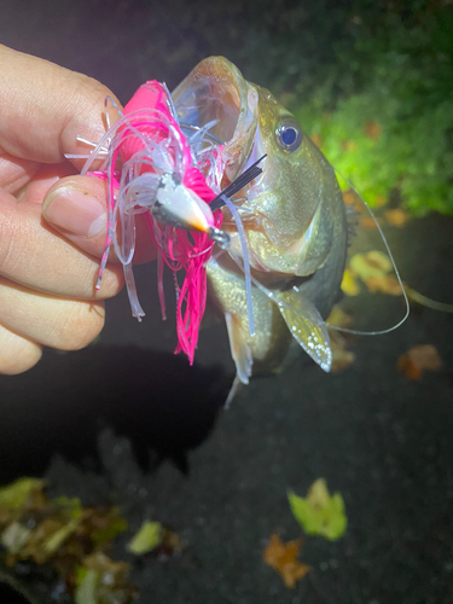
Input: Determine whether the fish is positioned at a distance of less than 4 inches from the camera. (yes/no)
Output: no
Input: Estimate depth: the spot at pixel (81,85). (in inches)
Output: 6.1 inches
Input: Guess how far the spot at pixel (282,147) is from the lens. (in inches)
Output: 6.1 inches
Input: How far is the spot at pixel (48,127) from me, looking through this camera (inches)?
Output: 6.3 inches
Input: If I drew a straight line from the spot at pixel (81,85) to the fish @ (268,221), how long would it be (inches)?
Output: 3.3 inches
